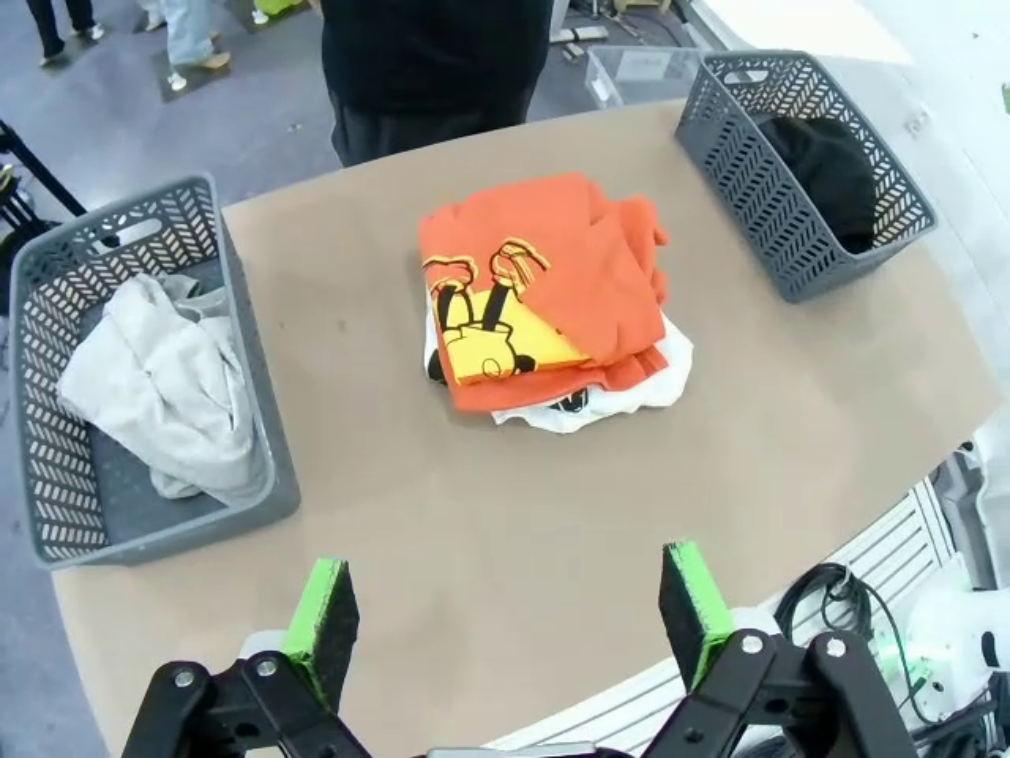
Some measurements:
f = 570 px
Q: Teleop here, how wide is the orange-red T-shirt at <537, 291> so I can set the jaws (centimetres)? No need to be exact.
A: 21
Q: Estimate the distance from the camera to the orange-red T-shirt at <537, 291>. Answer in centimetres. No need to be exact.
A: 47
